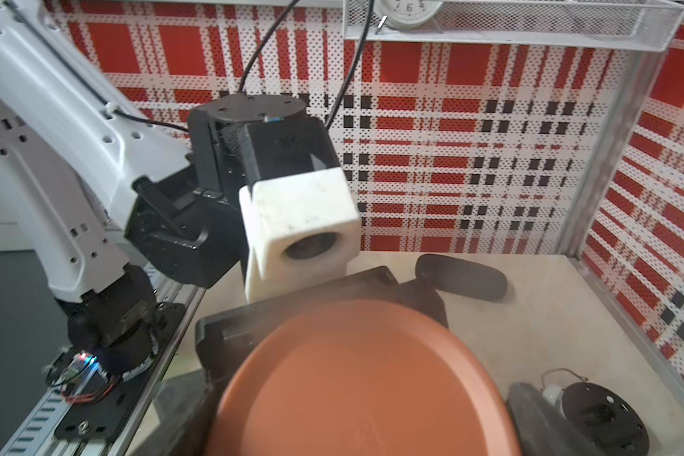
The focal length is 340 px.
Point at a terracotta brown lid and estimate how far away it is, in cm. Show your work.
Location: (336, 404)
Endpoints: (217, 416), (508, 416)
Apparent size = 508 - 217 = 291 px
Real size ~ 6.8 cm
Distance from the camera = focal length * real size / apparent size = 340 * 6.8 / 291 = 7.9 cm
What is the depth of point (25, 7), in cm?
24.7
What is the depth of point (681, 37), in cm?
50.7
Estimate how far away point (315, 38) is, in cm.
54.7
